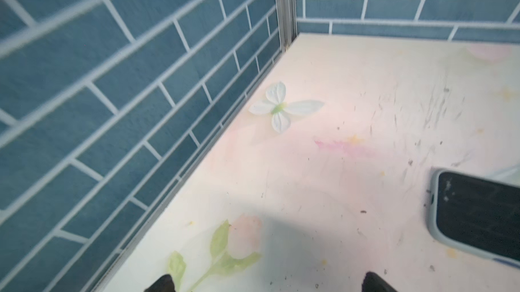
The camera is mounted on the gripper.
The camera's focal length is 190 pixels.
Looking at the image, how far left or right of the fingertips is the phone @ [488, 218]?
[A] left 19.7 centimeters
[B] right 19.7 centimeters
[B] right 19.7 centimeters
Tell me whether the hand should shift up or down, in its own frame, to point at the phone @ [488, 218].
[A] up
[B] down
[B] down
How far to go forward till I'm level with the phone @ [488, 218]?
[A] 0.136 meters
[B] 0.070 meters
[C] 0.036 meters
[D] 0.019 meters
[B] 0.070 meters
